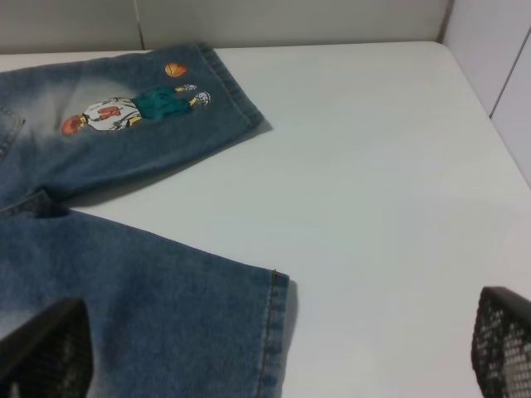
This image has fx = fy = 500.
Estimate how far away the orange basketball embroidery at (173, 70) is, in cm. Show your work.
Real size ≈ 2.5 cm
Opposite edges: (165, 70), (186, 70)
Size in the image = 186 - 165 = 21 px
Distance = focal length · real size / size in the image = 500 · 2.5 / 21 = 59.5 cm
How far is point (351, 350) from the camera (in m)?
0.392
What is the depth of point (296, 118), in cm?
57.1
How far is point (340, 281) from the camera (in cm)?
43.2
